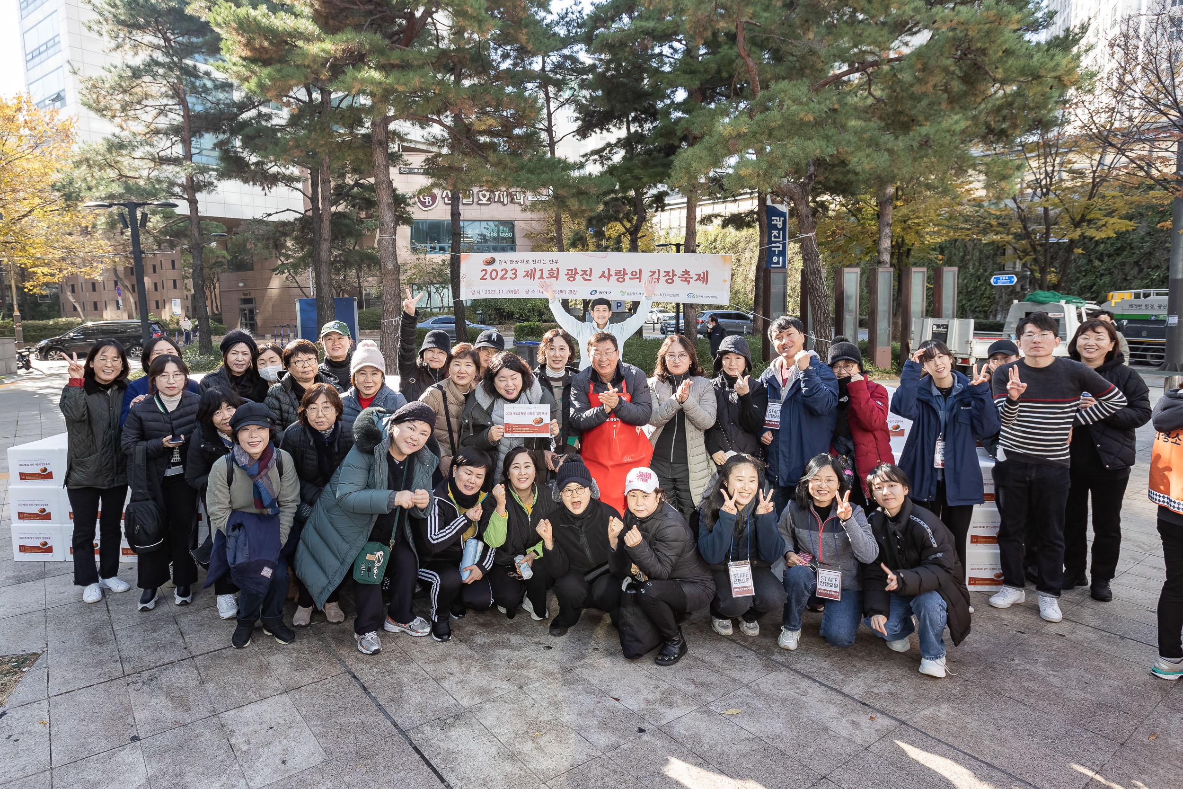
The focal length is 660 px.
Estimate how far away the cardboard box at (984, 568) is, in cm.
456.2
